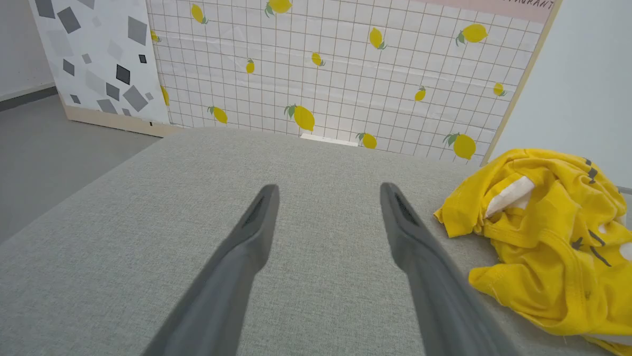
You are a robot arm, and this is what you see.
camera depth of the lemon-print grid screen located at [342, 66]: 83 centimeters
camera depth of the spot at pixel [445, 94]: 82 centimeters
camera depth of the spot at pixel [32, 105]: 127 centimeters
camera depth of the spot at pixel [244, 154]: 38 centimeters
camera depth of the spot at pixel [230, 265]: 7 centimeters
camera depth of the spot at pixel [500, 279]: 20 centimeters
